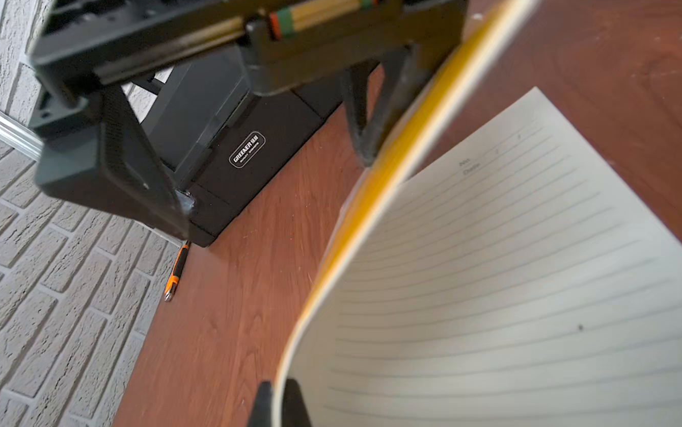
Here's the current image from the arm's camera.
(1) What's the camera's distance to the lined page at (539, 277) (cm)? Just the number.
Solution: 15.6
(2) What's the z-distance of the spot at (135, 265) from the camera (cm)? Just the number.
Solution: 64.1
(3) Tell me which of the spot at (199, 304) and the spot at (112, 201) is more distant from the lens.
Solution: spot at (199, 304)
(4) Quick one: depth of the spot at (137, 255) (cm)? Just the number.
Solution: 65.4
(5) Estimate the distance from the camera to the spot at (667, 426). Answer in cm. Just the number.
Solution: 11.4
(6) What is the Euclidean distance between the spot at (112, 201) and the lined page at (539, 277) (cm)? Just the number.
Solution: 16.4
